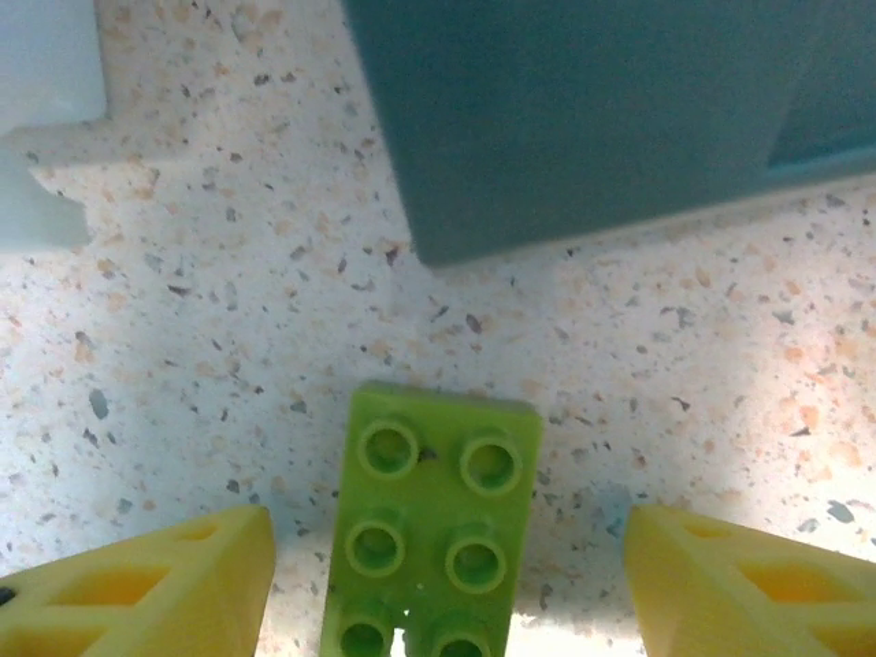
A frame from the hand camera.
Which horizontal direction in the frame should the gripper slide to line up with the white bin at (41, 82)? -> left
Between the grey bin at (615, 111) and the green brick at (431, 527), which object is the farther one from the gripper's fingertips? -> the grey bin
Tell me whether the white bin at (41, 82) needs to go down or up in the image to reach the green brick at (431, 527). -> down
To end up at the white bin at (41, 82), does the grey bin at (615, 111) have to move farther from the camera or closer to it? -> farther
